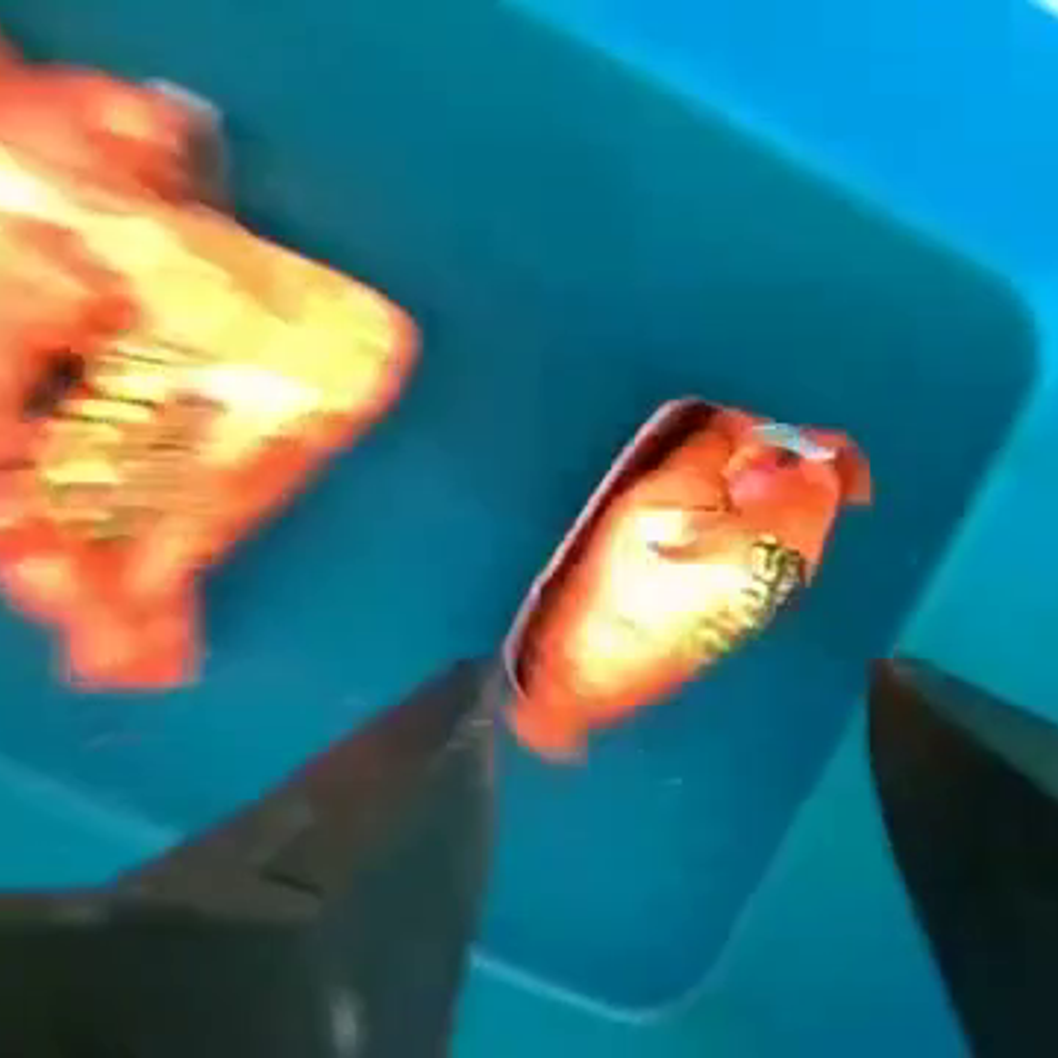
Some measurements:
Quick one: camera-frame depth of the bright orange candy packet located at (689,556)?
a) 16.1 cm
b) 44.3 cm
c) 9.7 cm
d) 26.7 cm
a) 16.1 cm

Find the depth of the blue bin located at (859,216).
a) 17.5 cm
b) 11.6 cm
a) 17.5 cm

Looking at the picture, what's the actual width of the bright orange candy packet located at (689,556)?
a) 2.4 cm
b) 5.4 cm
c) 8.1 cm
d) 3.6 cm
d) 3.6 cm

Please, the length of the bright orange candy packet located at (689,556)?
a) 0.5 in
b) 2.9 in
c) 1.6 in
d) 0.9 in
b) 2.9 in

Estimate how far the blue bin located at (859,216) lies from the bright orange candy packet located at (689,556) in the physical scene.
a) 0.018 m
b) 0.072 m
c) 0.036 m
b) 0.072 m

